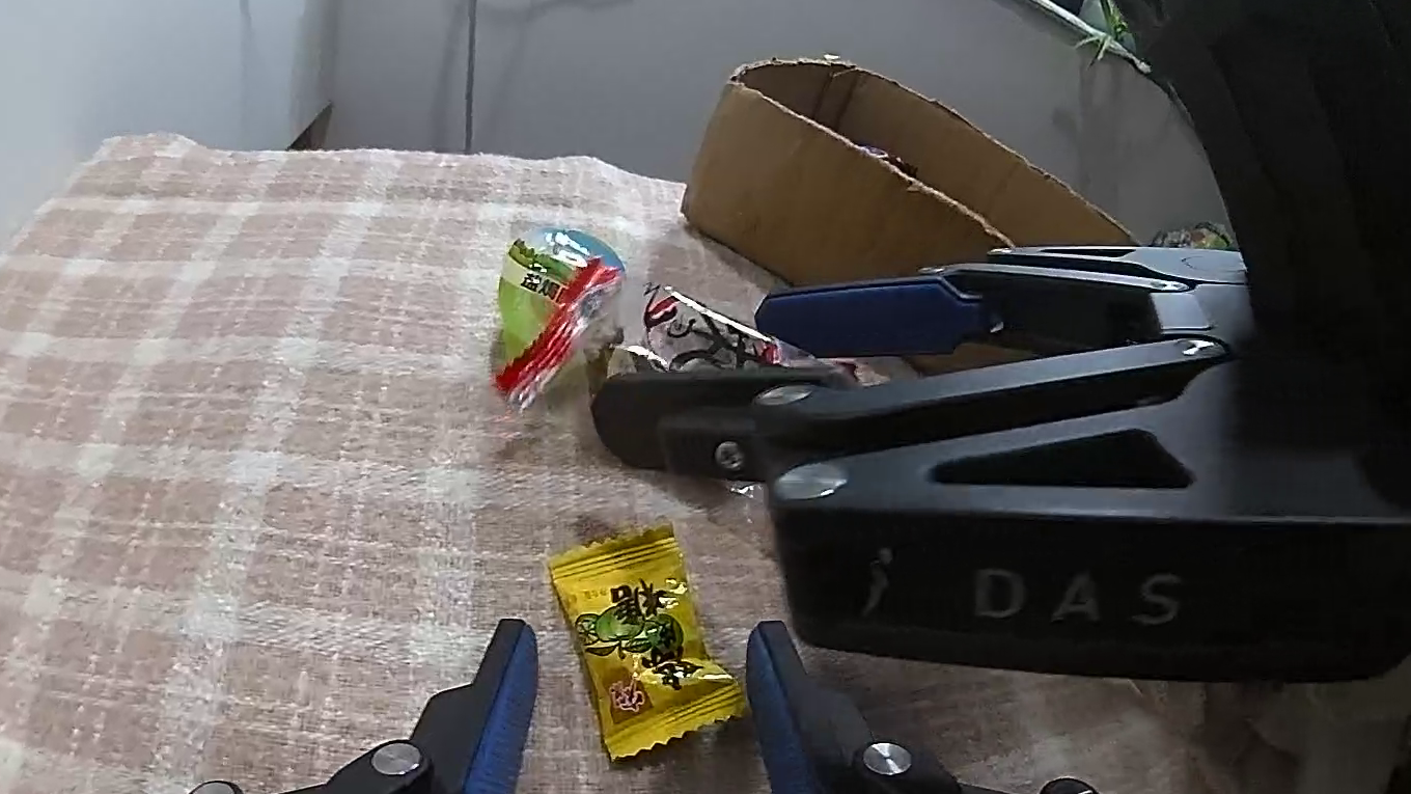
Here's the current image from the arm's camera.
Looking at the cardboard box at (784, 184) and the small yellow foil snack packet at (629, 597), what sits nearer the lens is the small yellow foil snack packet.
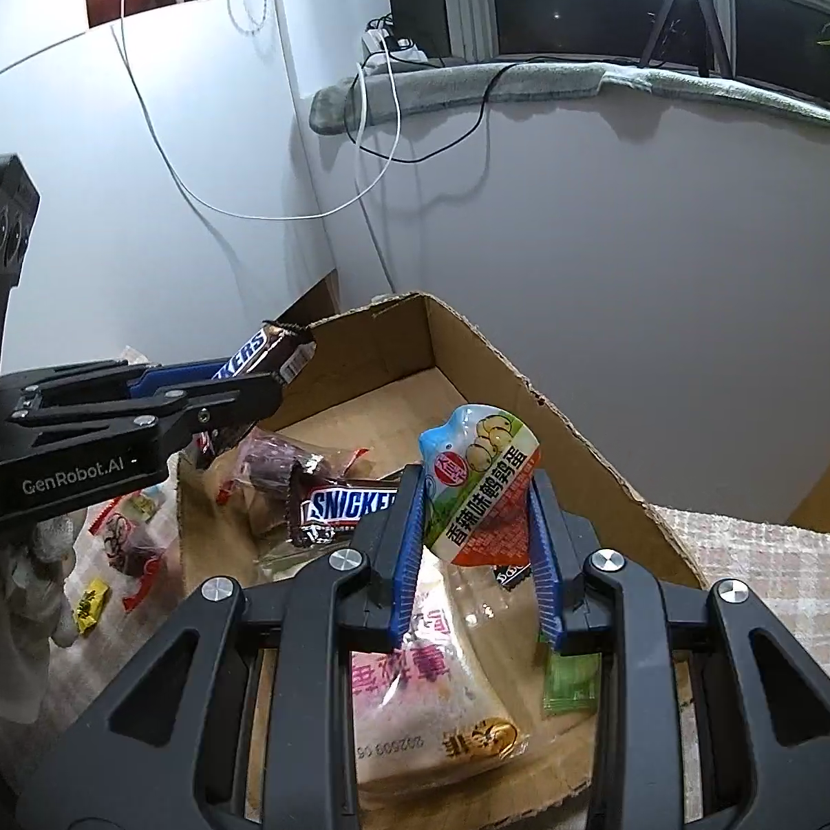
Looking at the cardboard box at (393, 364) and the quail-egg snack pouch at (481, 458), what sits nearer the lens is the quail-egg snack pouch.
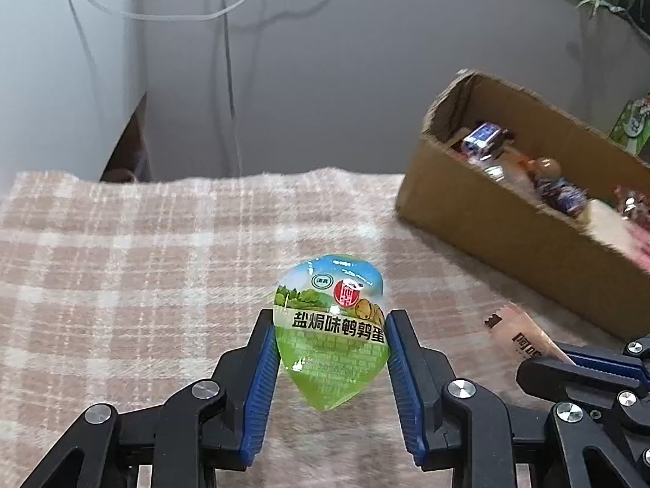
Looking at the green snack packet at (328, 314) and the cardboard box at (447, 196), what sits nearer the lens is the green snack packet.
